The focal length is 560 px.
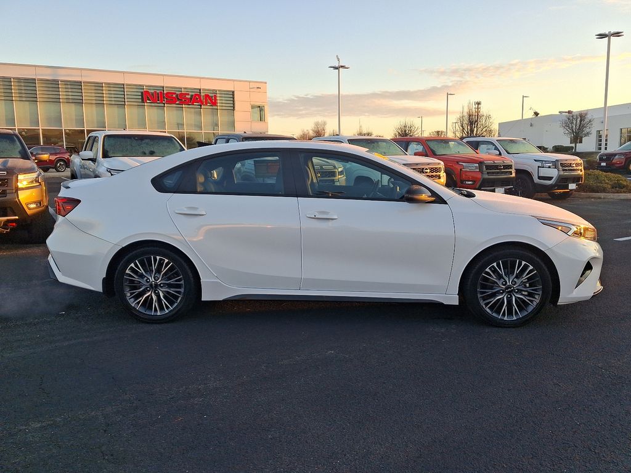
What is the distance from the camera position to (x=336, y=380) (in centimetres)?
393

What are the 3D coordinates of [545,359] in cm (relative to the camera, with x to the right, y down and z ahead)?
(176, 95, 430)

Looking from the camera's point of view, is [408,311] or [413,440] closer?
[413,440]

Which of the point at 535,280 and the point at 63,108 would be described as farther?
the point at 63,108

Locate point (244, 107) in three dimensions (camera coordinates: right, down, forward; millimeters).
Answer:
(-5781, -10577, 45906)

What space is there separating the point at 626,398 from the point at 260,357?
8.39ft

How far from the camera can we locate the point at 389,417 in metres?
3.41

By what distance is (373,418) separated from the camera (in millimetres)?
3396

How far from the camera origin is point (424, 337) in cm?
479

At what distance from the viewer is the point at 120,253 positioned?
5.14 meters

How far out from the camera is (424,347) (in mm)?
4551

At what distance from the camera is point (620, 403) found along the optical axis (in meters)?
3.57

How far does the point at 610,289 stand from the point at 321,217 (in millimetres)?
3578

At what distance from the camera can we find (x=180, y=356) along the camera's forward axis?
441 centimetres

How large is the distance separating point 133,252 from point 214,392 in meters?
1.87

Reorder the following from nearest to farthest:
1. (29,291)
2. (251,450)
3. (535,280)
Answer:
(251,450) < (535,280) < (29,291)

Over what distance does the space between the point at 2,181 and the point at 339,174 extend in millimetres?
5795

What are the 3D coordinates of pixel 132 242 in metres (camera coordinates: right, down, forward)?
(-1.65, 0.05, 5.07)

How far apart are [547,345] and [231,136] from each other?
40.4ft

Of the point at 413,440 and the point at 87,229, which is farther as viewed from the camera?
the point at 87,229

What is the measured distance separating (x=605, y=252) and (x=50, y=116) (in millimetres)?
39376

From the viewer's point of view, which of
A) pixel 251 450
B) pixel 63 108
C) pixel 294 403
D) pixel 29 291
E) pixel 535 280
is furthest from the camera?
pixel 63 108

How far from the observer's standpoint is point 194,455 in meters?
3.01
